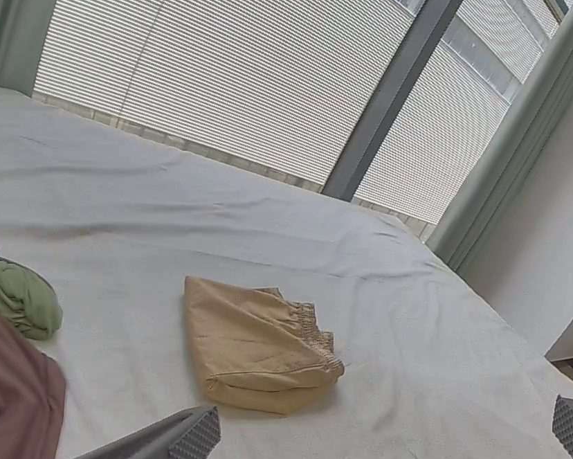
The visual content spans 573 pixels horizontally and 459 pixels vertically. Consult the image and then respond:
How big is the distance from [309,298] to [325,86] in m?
1.08

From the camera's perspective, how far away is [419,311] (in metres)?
0.96

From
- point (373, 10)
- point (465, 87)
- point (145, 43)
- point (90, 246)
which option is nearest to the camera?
point (90, 246)

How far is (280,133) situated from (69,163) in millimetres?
928

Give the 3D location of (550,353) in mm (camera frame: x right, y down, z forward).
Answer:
(1523, 758, 1673)

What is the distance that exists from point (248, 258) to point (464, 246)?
1688 mm

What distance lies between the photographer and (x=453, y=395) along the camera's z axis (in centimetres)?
65.3

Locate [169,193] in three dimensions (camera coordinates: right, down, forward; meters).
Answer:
(-0.309, -0.093, 0.955)

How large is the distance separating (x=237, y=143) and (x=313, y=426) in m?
1.24

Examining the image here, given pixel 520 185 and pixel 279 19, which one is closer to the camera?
pixel 279 19

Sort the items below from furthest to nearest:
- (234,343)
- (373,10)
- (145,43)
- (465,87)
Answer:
(465,87) → (373,10) → (145,43) → (234,343)

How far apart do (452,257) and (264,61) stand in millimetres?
1577

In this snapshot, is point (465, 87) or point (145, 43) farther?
point (465, 87)

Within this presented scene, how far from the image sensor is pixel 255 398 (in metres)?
0.48

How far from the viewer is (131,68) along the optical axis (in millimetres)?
1232

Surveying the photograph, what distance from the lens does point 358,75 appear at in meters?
1.55

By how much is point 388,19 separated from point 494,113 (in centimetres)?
86.2

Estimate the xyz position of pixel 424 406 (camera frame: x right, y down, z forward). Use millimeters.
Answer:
(246, 339, 598)

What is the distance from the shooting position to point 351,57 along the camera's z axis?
149.0cm

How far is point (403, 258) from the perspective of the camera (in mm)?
1317

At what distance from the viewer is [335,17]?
137.1 centimetres

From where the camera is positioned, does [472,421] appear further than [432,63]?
No

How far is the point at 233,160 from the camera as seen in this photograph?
1.56 meters
